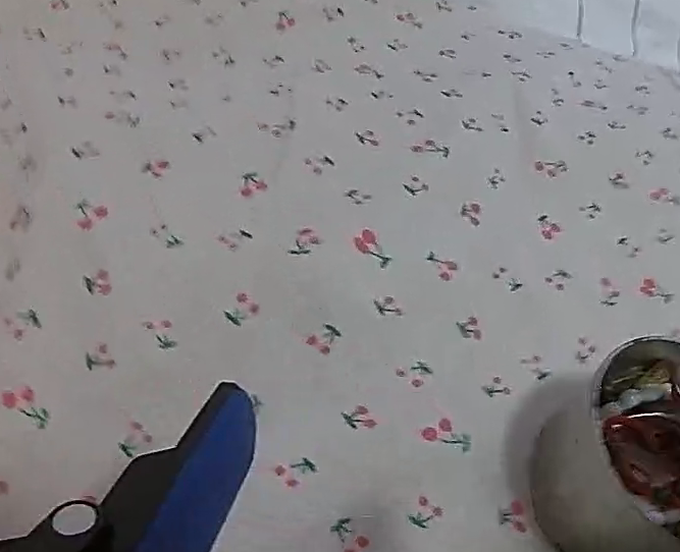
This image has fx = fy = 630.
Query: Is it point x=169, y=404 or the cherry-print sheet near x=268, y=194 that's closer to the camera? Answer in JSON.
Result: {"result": "point x=169, y=404"}
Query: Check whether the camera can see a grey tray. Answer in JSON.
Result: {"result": false}
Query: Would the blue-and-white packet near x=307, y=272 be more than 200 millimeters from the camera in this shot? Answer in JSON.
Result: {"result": null}
